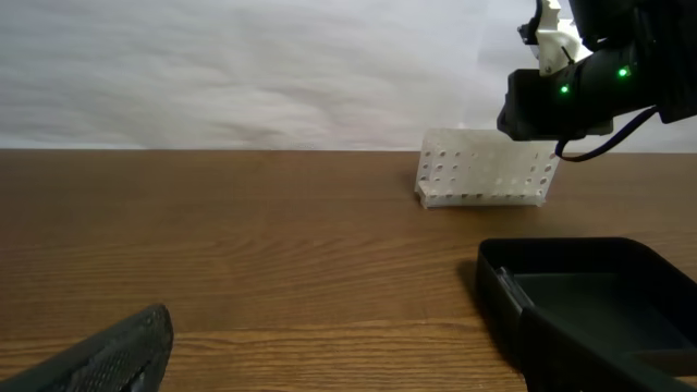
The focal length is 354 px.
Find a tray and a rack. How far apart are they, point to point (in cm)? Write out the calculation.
Tray: at (589, 299), depth ≈ 34.3 cm
Rack: at (486, 173), depth ≈ 47.1 cm
Gap across the image ≈ 14.2 cm
Depth gap = 47.1 − 34.3 = 12.8 cm
Total distance = √(gap across the image² + depth gap²) = √(14.2² + 12.8²) = 19.1 cm
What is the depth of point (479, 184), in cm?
47.9
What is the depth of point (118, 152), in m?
0.58
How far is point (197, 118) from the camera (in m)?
0.58
